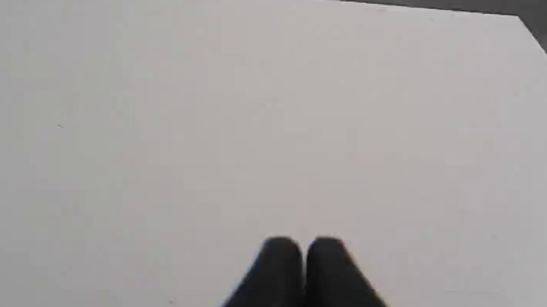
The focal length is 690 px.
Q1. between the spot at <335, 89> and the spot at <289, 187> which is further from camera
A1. The more distant is the spot at <335, 89>.

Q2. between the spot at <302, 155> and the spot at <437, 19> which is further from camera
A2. The more distant is the spot at <437, 19>.

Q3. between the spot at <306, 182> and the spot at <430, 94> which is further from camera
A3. The more distant is the spot at <430, 94>.

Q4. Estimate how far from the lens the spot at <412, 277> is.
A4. I'd say 0.392 metres.

